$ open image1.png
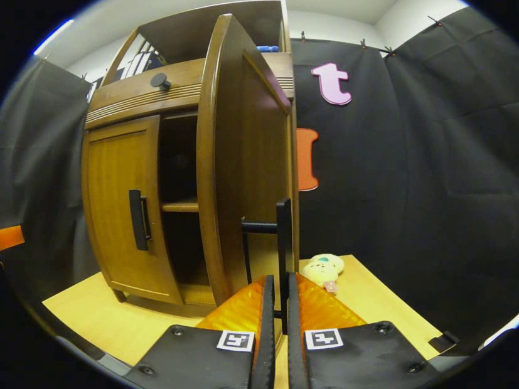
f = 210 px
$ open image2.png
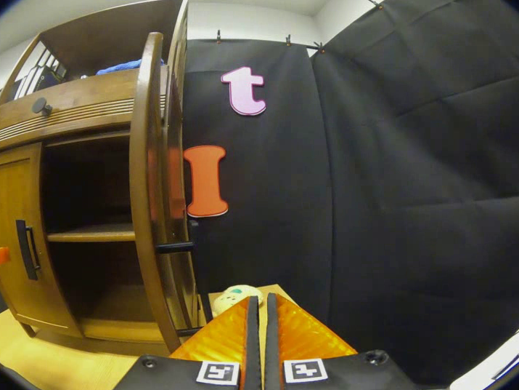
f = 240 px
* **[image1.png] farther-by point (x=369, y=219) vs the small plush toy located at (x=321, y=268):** 260 mm
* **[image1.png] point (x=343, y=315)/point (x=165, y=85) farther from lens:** point (x=165, y=85)
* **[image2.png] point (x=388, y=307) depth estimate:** 737 mm
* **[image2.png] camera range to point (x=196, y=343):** 82 mm
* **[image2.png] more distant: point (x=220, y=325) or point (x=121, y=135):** point (x=121, y=135)
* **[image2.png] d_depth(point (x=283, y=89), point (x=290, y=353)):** 1088 mm
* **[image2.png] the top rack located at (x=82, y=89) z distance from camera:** 357 mm
